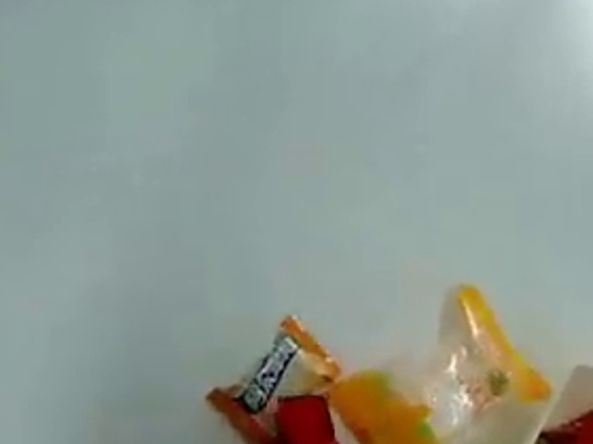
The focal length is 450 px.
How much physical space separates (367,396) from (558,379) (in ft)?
0.292

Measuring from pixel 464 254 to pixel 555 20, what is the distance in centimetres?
25.5

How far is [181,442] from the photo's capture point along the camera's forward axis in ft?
0.441

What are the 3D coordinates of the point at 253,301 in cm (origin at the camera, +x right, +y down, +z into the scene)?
(-1.6, 2.9, 16.1)

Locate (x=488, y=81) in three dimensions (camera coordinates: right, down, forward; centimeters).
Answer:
(10.9, -8.6, 23.6)

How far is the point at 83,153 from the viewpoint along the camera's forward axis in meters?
0.183

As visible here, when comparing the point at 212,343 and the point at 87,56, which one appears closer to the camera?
the point at 212,343

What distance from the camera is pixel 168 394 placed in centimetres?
14.2

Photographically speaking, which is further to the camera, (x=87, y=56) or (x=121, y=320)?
(x=87, y=56)

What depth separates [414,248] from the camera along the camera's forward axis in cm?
17.8

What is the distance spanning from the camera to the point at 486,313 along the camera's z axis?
6.26 inches

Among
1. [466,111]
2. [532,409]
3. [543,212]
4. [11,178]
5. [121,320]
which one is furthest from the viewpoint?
[466,111]

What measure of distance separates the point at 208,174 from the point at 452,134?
118mm

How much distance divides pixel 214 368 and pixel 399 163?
0.118m

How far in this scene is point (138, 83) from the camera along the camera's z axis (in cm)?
20.4

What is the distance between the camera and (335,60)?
0.225 m

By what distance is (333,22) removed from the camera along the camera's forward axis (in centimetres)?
24.1

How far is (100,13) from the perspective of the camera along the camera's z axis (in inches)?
9.02

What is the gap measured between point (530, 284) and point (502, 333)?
0.029 meters

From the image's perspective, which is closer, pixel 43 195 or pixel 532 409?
pixel 532 409

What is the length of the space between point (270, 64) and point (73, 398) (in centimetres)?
17.5

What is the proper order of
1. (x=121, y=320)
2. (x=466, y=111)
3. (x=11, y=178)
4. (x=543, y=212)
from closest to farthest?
(x=121, y=320) < (x=11, y=178) < (x=543, y=212) < (x=466, y=111)

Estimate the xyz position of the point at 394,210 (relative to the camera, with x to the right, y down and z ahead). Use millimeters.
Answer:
(41, -5, 186)
